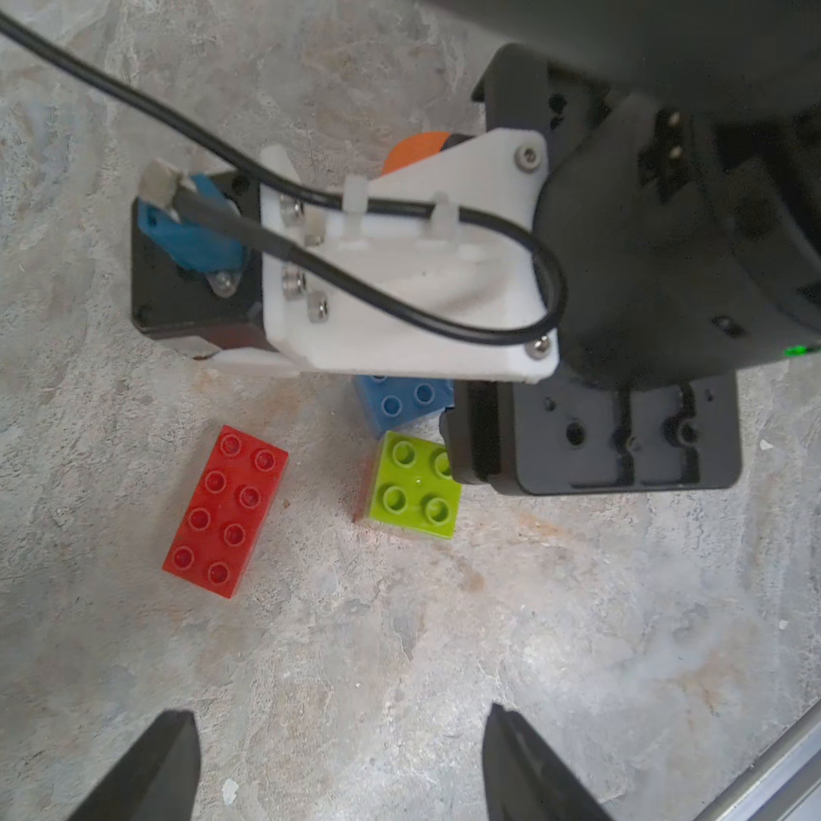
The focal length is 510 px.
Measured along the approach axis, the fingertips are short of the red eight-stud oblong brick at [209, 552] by 10.7cm.
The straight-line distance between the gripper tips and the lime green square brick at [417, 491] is 11.5cm.
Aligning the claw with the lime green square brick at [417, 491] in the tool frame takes 2.9cm right and 2.0cm down.
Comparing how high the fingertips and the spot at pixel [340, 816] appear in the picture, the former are higher.
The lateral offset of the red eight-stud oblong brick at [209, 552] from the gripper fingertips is 5.6cm left.
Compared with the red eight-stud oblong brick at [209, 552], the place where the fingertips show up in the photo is lower.
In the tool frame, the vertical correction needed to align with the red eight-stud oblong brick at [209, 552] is 4.6cm down.
